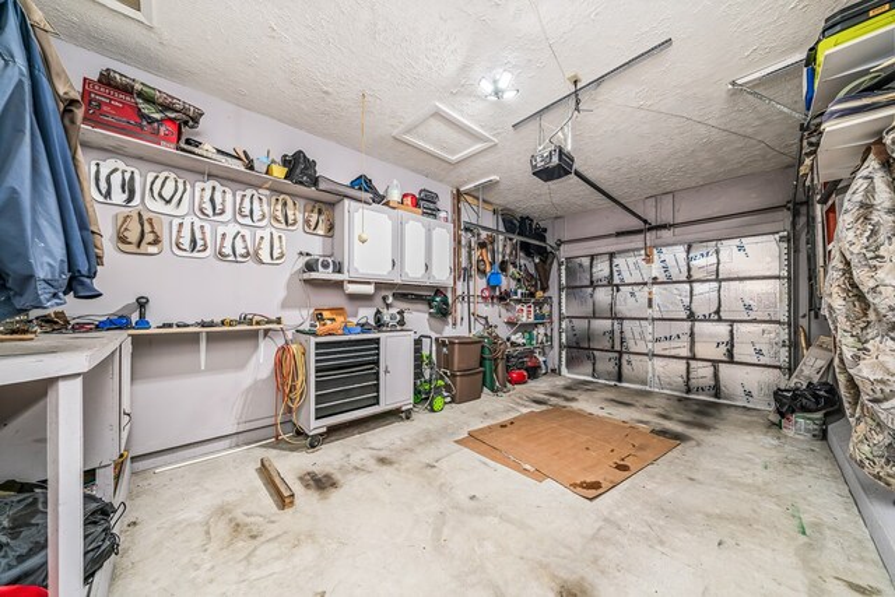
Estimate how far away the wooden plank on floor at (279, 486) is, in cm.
213.6
